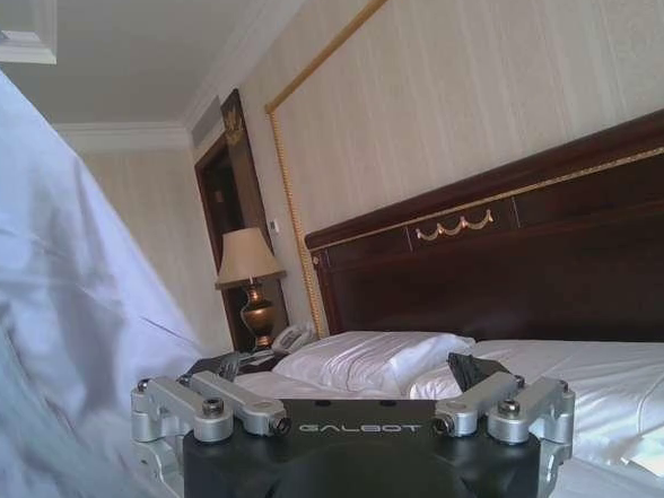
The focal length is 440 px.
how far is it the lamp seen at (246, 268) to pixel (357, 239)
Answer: 80 centimeters.
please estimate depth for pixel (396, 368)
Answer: 143 centimeters.
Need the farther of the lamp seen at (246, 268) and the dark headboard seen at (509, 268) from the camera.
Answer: The lamp.
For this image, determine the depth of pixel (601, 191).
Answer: 114 centimeters.
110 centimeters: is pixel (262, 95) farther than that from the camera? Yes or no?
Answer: Yes.
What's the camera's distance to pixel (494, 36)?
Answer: 138 centimeters.
